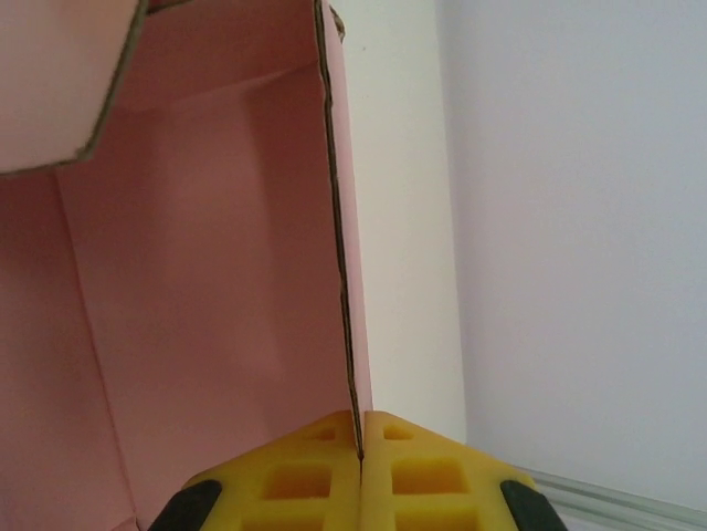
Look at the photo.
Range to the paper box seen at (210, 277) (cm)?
14.4 cm
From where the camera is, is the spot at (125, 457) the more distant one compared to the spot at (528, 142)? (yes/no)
no
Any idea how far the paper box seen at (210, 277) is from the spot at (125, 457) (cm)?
7.7 cm
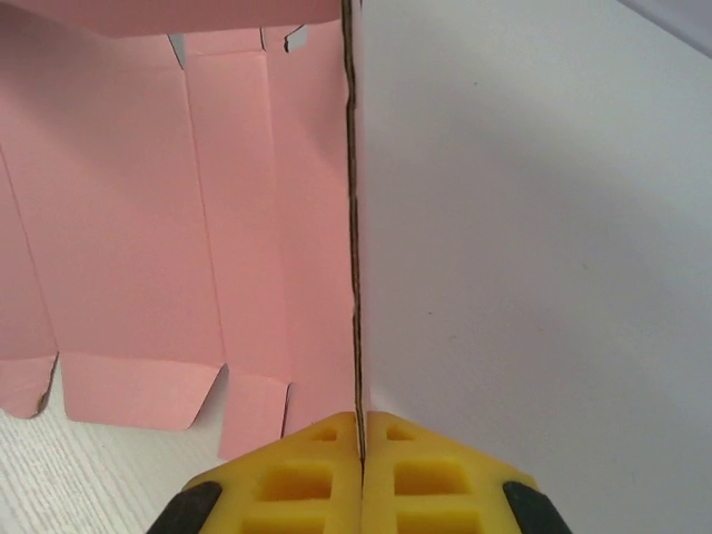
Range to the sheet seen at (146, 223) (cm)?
19.9 cm
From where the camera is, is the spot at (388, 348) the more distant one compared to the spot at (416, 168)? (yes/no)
no
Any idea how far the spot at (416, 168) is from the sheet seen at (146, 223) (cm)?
17.7 cm
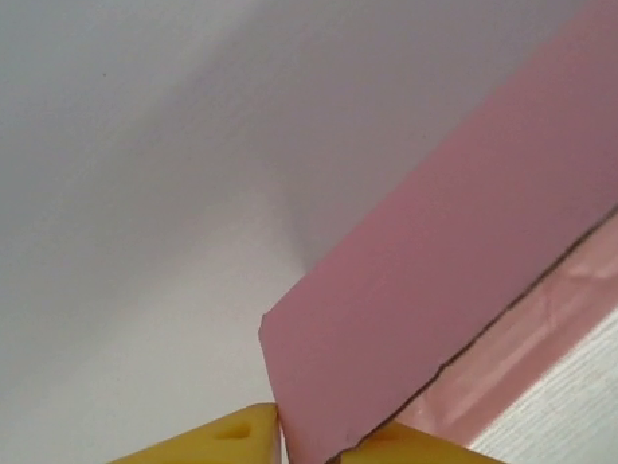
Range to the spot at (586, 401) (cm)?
20.1 cm
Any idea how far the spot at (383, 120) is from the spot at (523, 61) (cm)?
5.5 cm
